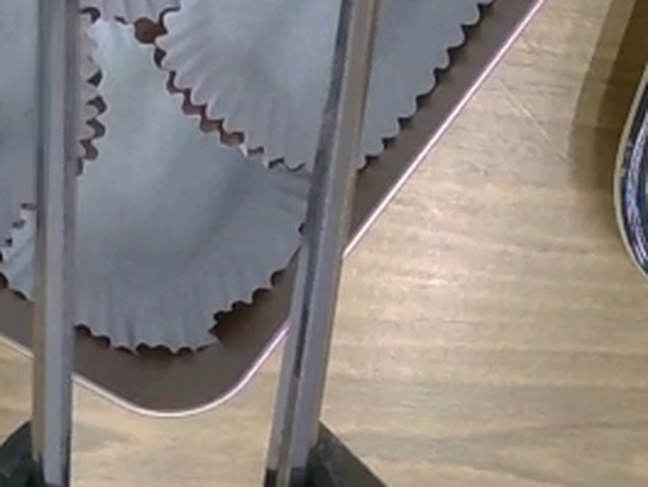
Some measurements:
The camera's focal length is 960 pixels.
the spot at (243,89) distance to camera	21.4 cm.
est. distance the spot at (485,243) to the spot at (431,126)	7.6 cm.
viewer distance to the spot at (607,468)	30.7 cm.
